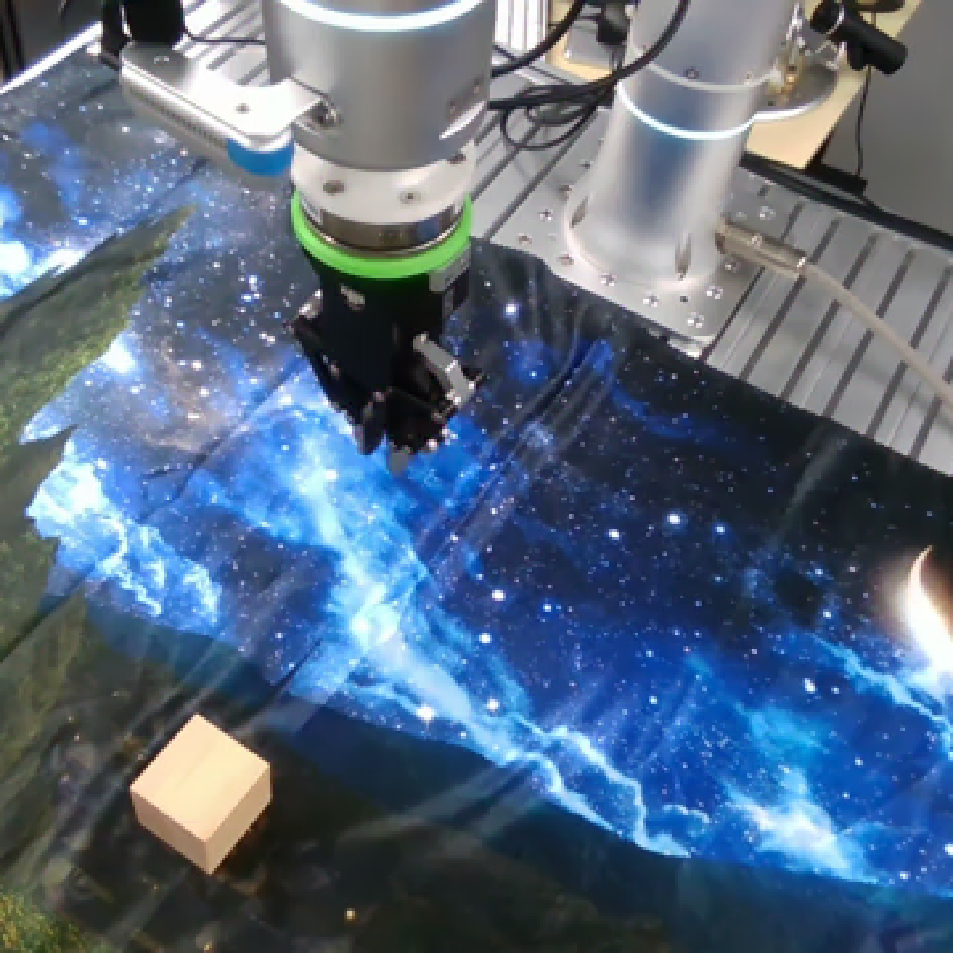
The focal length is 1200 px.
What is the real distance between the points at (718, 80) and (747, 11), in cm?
6.1
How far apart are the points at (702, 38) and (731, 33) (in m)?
0.023
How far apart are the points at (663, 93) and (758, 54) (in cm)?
8.2
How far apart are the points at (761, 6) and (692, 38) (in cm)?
5.7
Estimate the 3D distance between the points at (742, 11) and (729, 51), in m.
0.034
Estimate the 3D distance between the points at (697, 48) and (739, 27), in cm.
3.6
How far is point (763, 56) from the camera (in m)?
0.970
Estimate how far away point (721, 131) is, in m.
1.016
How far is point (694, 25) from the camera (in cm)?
94.4
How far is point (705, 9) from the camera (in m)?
0.933
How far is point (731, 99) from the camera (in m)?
0.991
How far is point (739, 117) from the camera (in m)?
1.014
